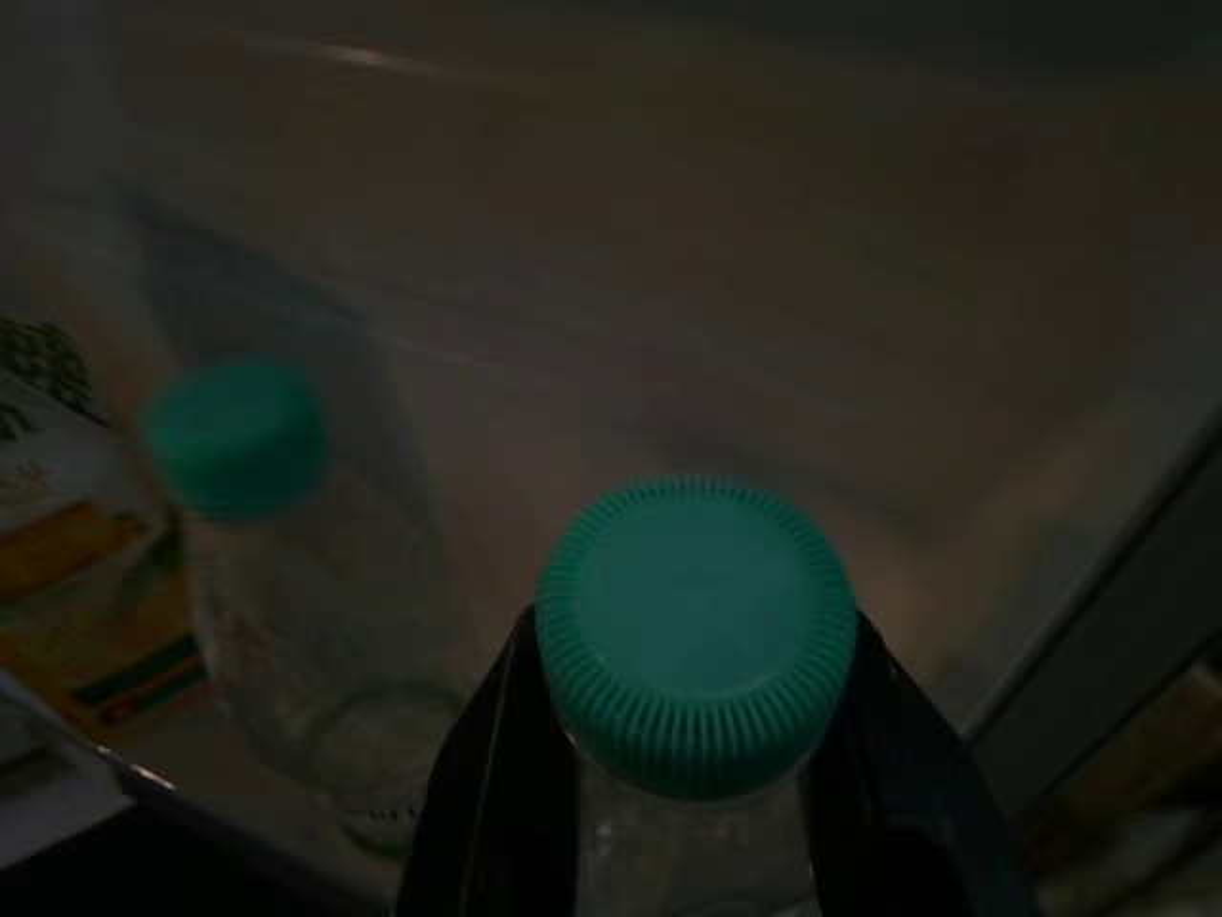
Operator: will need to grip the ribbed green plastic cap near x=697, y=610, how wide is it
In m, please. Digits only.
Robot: 0.030
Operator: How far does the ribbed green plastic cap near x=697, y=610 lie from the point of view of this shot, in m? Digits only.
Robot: 0.072
